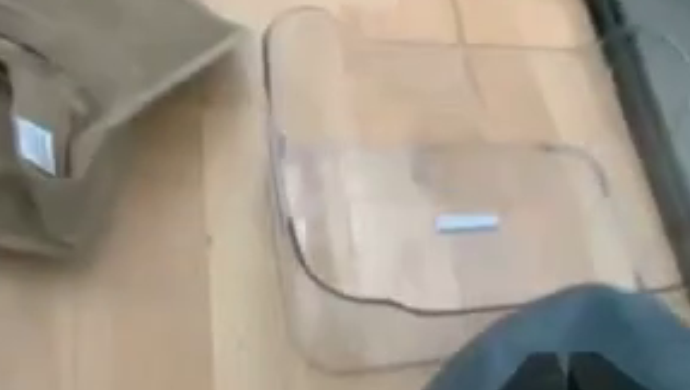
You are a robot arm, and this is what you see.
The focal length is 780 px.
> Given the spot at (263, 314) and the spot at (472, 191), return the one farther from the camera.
spot at (472, 191)
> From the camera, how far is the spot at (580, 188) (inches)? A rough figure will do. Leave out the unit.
20
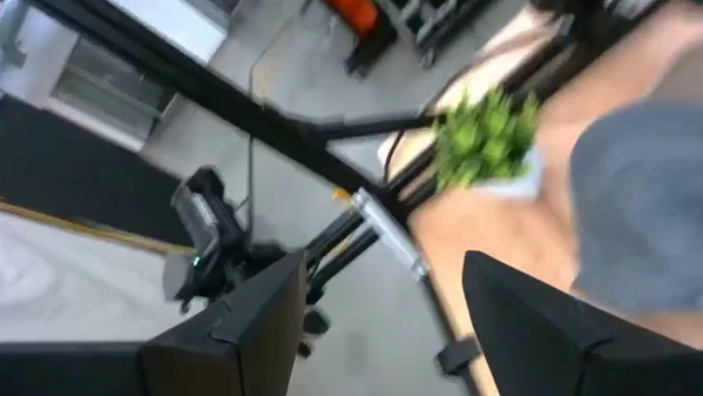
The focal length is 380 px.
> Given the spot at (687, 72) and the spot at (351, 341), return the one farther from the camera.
spot at (351, 341)
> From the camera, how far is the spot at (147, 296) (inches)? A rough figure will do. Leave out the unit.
80
